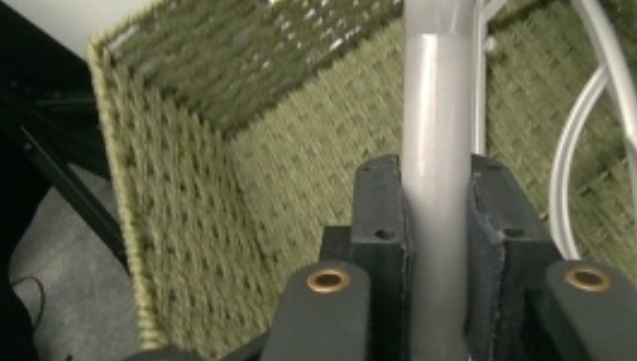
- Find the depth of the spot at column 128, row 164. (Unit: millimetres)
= 261
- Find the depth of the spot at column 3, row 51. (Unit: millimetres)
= 1114
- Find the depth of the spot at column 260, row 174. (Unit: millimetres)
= 361
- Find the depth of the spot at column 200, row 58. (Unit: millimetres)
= 339
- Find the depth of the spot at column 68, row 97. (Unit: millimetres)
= 1224
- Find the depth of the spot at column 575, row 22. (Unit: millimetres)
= 288
